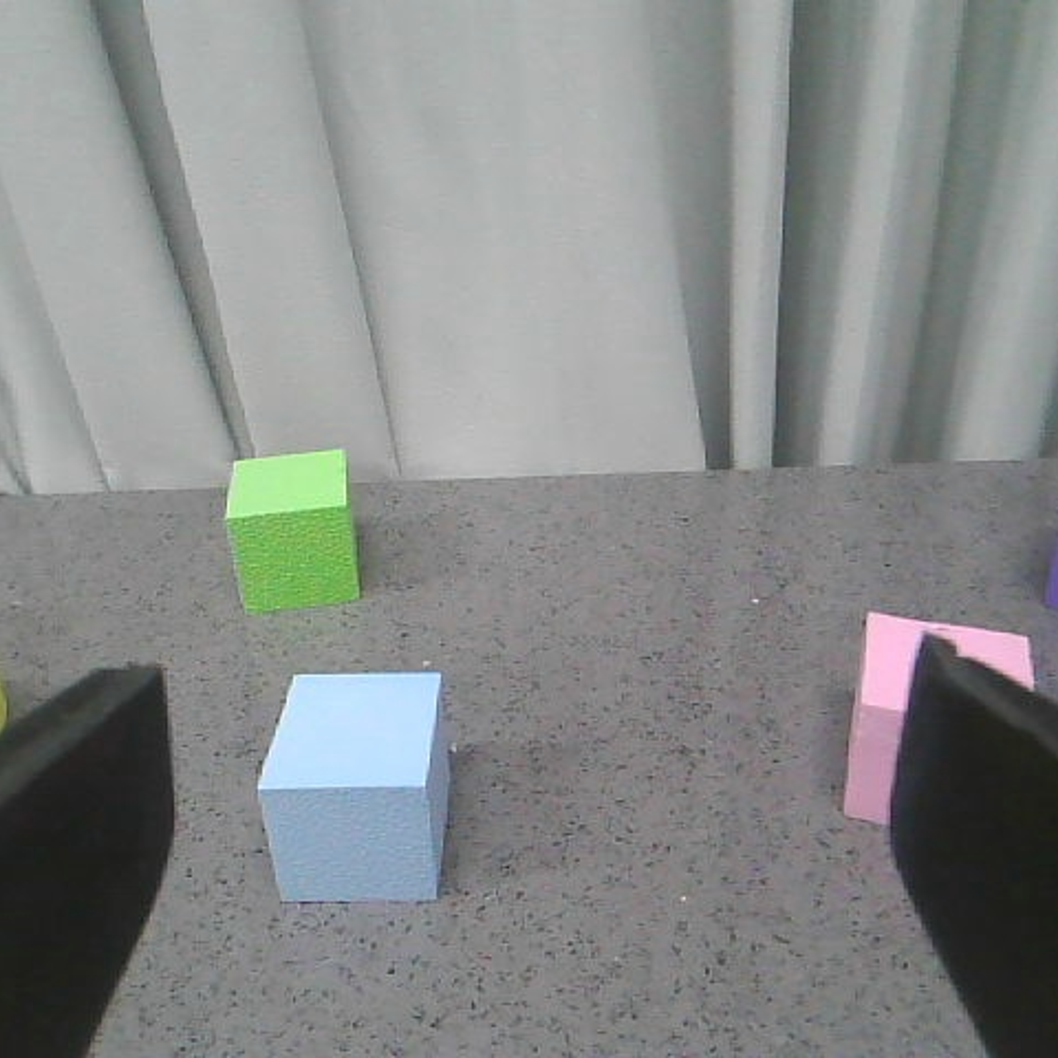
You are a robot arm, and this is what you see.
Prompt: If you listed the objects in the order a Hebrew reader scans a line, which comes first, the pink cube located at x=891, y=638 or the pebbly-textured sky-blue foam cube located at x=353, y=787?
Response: The pink cube

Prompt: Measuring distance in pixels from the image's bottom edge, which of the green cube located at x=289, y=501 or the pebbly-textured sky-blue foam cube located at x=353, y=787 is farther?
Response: The green cube

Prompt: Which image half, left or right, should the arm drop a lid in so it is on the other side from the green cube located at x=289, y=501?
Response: Right

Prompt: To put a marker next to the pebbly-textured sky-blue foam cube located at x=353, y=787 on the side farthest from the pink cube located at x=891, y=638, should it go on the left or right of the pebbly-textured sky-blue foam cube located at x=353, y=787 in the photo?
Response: Left

